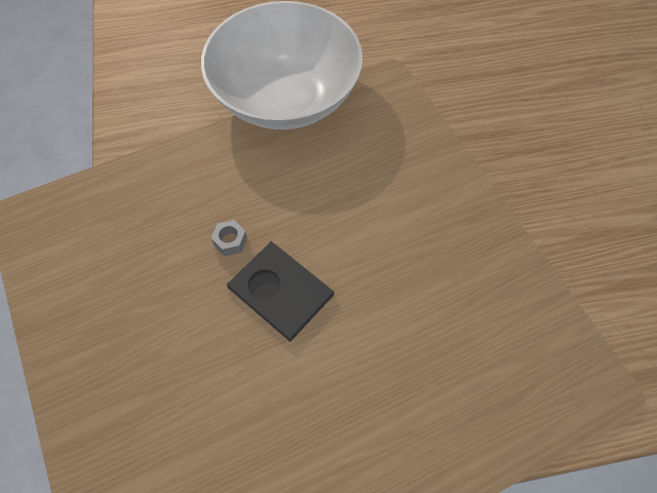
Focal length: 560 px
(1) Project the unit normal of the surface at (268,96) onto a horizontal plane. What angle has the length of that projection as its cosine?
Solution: 90°
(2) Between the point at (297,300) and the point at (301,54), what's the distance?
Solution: 27 centimetres
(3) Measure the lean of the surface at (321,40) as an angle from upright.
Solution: 35°
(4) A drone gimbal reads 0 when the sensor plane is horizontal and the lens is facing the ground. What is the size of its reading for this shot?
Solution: 27°
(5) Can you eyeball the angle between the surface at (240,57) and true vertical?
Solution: 41°
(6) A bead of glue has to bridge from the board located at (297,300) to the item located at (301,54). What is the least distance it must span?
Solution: 10 centimetres
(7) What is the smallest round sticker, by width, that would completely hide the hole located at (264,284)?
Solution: 3 centimetres
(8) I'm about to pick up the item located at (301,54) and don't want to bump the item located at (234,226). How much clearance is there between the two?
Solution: 9 centimetres
